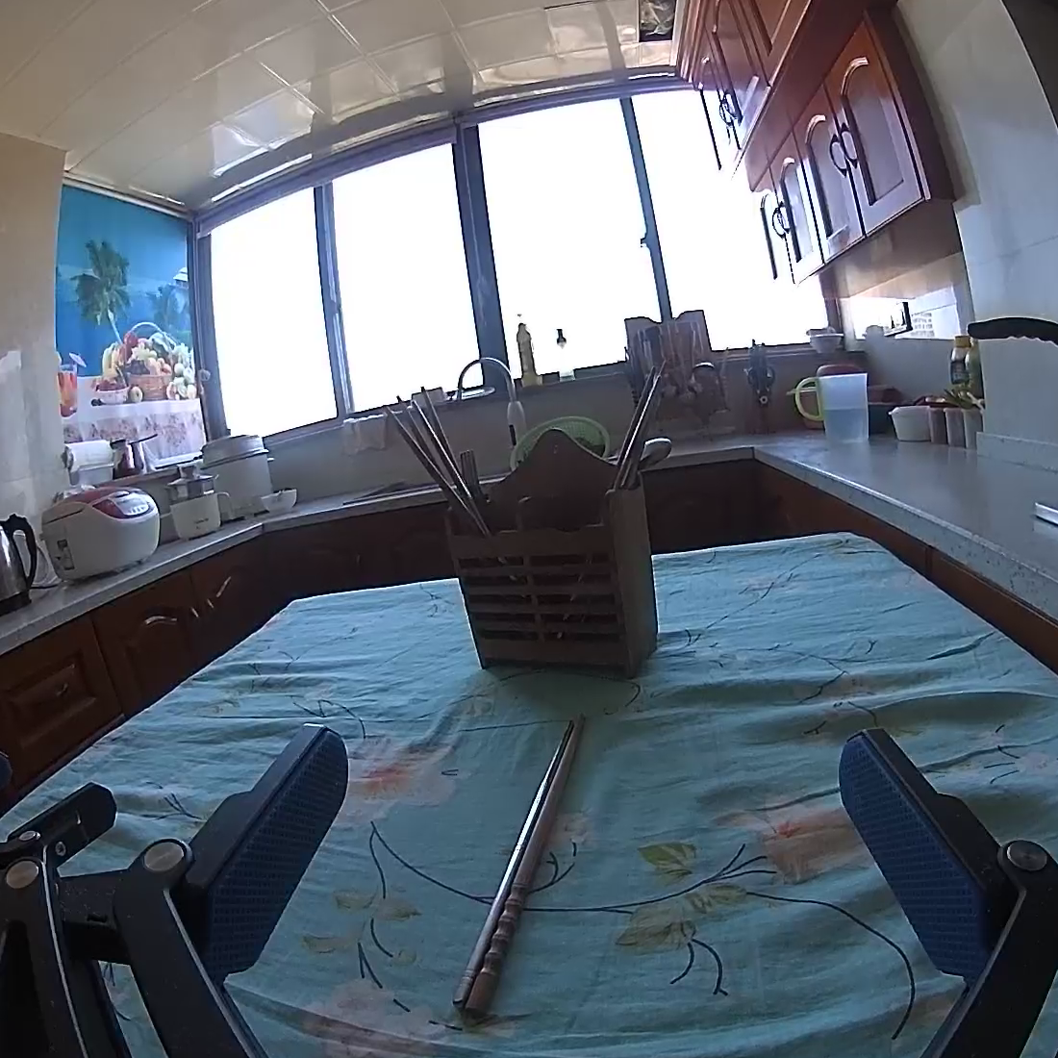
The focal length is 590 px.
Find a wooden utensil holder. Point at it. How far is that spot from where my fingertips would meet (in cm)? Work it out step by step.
Where the fingertips would meet: at (593, 720), depth ≈ 12.9 cm
Wooden utensil holder: at (547, 594), depth ≈ 41.8 cm
Forward = object depth - fingertip depth = 41.8 - 12.9 = 28.9 cm
Right of the fingertips ≈ -3.0 cm
Down from the fingertips ≈ -1.0 cm
Distance = √(forward² + right² + down²) = √(28.9² + (-3.0)² + (-1.0)²) = 29.1 cm
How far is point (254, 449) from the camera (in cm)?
169.9
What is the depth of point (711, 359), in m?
1.679
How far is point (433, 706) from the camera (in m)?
0.401
